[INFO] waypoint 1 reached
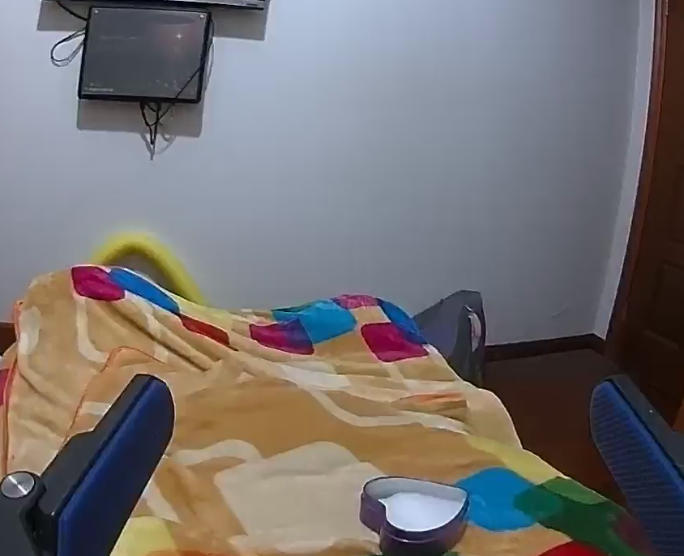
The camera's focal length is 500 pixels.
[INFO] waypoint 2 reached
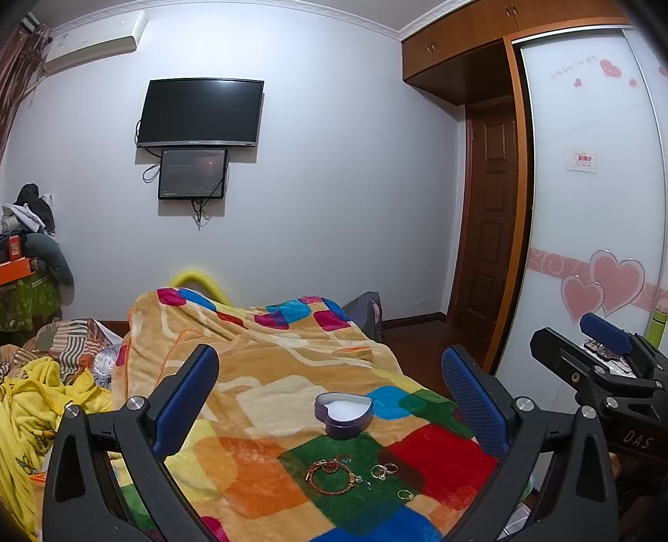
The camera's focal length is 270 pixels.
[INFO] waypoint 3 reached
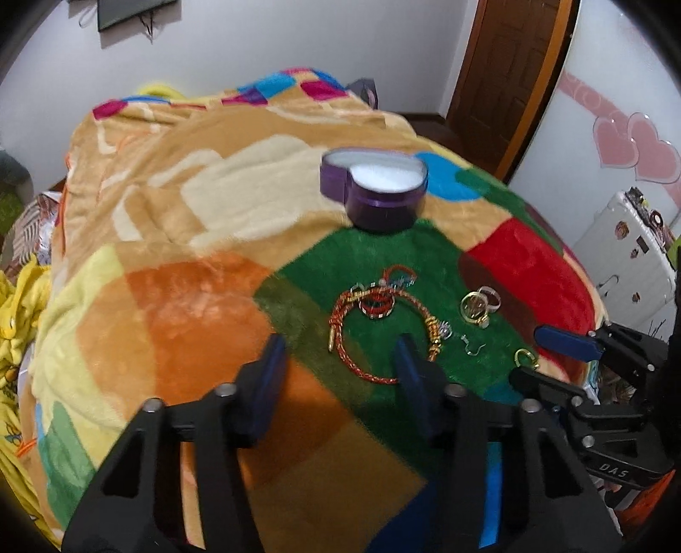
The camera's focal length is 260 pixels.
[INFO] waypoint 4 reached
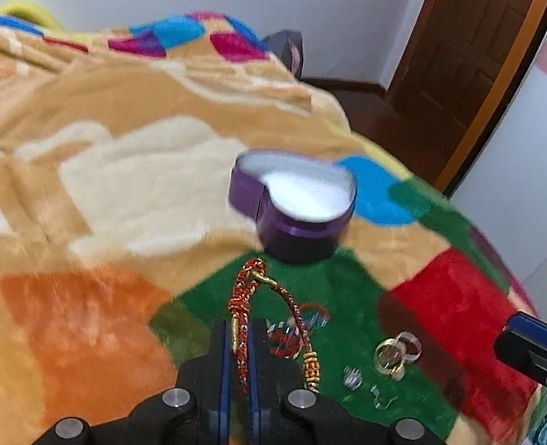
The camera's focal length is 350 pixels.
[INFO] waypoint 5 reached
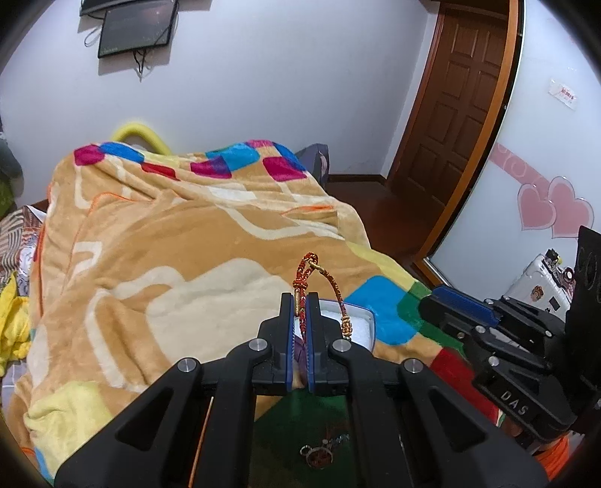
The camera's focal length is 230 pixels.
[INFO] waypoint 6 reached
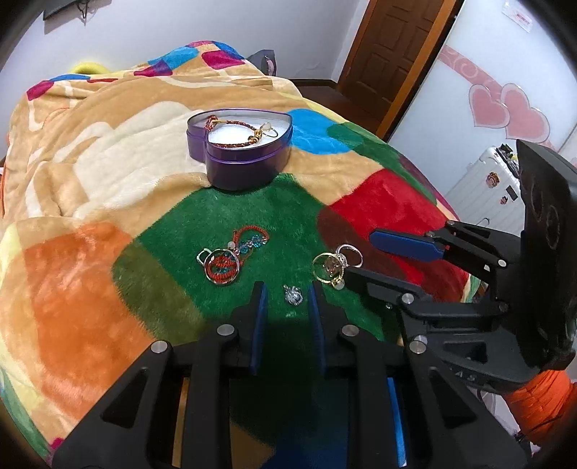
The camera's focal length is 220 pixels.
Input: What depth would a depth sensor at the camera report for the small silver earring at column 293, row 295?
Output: 12.5 cm.
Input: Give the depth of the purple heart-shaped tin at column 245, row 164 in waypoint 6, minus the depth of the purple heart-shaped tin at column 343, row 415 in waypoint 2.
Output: -24.1 cm.
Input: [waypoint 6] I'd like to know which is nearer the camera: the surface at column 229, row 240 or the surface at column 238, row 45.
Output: The surface at column 229, row 240.
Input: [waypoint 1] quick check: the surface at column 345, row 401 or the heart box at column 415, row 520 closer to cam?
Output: The heart box at column 415, row 520.
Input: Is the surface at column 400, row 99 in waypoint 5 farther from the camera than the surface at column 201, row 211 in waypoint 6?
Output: Yep.
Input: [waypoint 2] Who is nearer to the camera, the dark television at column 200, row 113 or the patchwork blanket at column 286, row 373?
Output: The patchwork blanket.
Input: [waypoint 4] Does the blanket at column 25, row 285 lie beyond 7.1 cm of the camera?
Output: Yep.
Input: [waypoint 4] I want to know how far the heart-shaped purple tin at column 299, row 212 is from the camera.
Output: 22.1 cm.
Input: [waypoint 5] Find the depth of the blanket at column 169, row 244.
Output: 25.9 cm.
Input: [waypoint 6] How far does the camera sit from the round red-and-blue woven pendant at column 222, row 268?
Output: 12.8 cm.
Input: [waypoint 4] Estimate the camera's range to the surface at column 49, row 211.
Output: 21.4 cm.
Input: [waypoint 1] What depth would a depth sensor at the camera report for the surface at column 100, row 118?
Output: 136.0 cm.
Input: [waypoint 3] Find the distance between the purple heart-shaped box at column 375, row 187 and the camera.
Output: 17.8 cm.
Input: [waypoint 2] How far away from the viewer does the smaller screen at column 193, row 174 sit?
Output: 123.8 cm.
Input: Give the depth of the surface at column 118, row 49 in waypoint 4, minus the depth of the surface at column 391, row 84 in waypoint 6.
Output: -73.3 cm.
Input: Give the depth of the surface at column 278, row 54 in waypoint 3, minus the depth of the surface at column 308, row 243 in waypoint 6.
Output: 81.8 cm.
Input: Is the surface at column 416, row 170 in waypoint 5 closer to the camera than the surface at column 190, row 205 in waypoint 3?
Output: Nope.
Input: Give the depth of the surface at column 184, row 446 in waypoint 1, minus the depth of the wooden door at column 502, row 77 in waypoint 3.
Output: -62.7 cm.
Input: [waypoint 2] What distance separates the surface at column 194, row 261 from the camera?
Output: 141.9 cm.
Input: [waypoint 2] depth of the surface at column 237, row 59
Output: 119.0 cm.
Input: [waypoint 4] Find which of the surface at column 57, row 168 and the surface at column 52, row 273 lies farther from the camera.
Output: The surface at column 57, row 168.
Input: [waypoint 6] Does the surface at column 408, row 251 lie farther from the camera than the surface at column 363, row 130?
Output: Nope.
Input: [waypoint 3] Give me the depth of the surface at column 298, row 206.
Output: 21.6 cm.
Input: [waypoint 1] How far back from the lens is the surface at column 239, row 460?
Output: 49.5 cm.
